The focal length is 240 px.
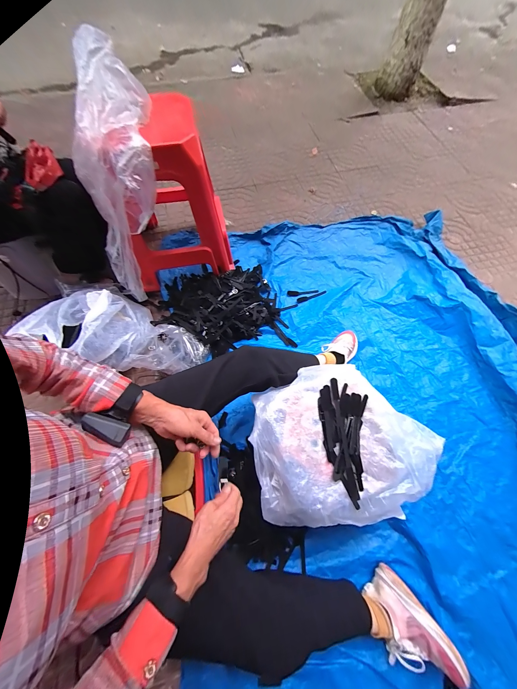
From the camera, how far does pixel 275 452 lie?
0.548 metres

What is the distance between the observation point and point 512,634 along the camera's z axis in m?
0.620

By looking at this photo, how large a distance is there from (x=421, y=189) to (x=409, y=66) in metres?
1.184

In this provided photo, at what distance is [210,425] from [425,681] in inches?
33.87

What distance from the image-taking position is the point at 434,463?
547 millimetres

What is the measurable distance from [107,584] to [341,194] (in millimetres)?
1674

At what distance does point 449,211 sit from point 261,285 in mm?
1187

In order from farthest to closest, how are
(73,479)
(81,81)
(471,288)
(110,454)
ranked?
1. (471,288)
2. (81,81)
3. (110,454)
4. (73,479)

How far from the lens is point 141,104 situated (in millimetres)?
622

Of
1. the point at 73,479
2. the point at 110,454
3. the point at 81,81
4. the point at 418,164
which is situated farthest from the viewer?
the point at 418,164

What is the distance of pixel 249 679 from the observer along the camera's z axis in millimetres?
578

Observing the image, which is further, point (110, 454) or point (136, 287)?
point (136, 287)

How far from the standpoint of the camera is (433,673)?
58.3 centimetres

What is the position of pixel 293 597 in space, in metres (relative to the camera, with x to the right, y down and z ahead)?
(0.074, 0.526, 0.490)

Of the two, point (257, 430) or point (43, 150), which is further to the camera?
point (43, 150)

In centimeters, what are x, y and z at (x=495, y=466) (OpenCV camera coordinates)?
(78.2, 40.2, 78.0)

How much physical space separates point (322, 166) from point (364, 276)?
0.864m

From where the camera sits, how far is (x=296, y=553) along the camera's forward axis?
67.3 cm

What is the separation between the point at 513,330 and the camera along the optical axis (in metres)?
0.936

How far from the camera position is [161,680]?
0.585 metres

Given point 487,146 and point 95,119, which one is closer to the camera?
point 95,119

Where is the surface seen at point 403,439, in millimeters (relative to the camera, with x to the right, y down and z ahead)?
(344, 224, 558)

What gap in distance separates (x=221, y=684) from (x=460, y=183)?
7.869ft
